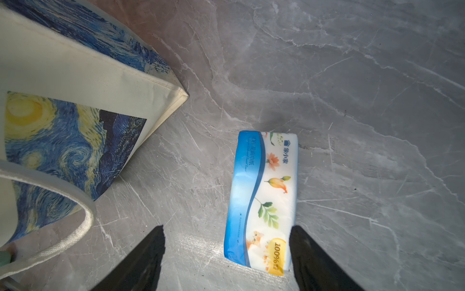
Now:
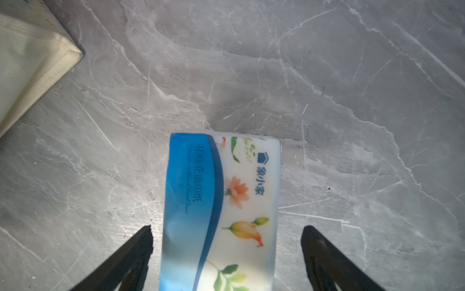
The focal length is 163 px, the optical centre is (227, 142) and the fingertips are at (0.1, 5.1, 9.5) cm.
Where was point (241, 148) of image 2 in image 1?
[275, 137]
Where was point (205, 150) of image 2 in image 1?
[256, 138]
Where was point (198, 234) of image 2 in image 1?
[251, 183]
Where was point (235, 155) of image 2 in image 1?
[272, 141]
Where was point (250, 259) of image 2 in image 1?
[279, 200]
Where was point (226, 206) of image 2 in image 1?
[266, 168]
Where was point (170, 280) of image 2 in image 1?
[235, 207]
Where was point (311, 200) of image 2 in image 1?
[339, 197]
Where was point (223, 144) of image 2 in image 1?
[266, 135]
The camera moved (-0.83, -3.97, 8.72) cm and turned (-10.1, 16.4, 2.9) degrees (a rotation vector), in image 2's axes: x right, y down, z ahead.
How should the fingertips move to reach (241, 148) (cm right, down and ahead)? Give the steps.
In image 1: (275, 137)
Lens distortion: small
Corrected for the turn = (275, 137) rotated by (10.1, -16.4, -2.9) degrees = (226, 107)
Parallax in y = 107 - 148 = -41 px
Pixels from centre = 107 - 142 = -35 px
Depth = (focal length · move down - pixels from centre · move ahead) / parallax = (163 · (-3.97) - (-35) · 8.72) / (-41) = (-647.11 - (-305.2)) / (-41) = -341.91 / (-41) = 8.3 cm
Right of the camera = (x - centre x) · depth / focal length = (241 - 227) · 8.3 / 163 = 0.7 cm
Down from the camera = (y - centre y) · depth / focal length = (148 - 142) · 8.3 / 163 = 0.3 cm
From the fingertips = (right, down, depth) - fingertips = (0.7, 0.3, 8.3) - (0.1, 5.1, 9.5) = (0.6, -4.8, -1.2) cm
Between the fingers? no
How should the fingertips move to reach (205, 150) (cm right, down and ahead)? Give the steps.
In image 1: (256, 138)
Lens distortion: small
Corrected for the turn = (256, 138) rotated by (10.1, -16.4, -2.9) degrees = (208, 109)
Parallax in y = 109 - 150 = -41 px
Pixels from centre = 109 - 142 = -33 px
Depth = (focal length · move down - pixels from centre · move ahead) / parallax = (163 · (-3.97) - (-33) · 8.72) / (-41) = (-647.11 - (-287.76)) / (-41) = -359.35 / (-41) = 8.8 cm
Right of the camera = (x - centre x) · depth / focal length = (205 - 227) · 8.8 / 163 = -1.2 cm
Down from the camera = (y - centre y) · depth / focal length = (150 - 142) · 8.8 / 163 = 0.4 cm
From the fingertips = (right, down, depth) - fingertips = (-1.2, 0.4, 8.8) - (0.1, 5.1, 9.5) = (-1.3, -4.7, -0.7) cm
Between the fingers? no
